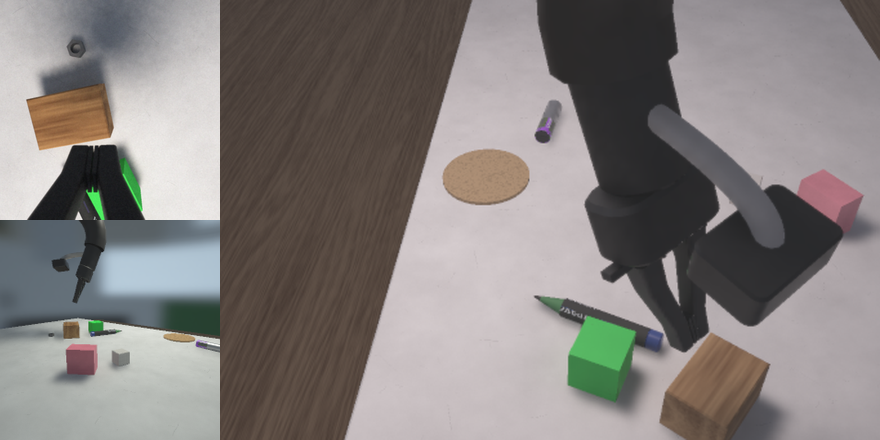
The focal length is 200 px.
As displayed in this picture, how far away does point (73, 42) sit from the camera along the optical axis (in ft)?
0.652

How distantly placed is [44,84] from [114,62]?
0.260ft

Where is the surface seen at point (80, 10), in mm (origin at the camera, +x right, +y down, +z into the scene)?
(-30, -101, 202)

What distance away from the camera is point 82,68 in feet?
0.689

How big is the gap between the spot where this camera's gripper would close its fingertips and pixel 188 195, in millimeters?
158

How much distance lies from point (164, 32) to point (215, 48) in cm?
5.2

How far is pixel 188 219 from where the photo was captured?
8.72 inches

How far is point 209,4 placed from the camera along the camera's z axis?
0.623ft

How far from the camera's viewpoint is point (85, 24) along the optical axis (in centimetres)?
20.3

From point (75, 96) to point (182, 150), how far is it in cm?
12.6

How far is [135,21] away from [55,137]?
13.6 centimetres

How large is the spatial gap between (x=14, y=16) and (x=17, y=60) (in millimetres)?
45

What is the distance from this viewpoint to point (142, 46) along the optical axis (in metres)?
0.201

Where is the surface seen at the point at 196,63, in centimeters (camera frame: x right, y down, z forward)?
(8.6, -4.6, 19.8)

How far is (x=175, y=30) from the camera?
196mm

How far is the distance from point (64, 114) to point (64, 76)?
0.182 ft

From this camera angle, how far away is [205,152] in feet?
0.687

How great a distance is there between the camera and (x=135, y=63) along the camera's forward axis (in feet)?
0.669

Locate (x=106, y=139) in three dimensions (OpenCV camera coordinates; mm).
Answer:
(-4, 33, 218)
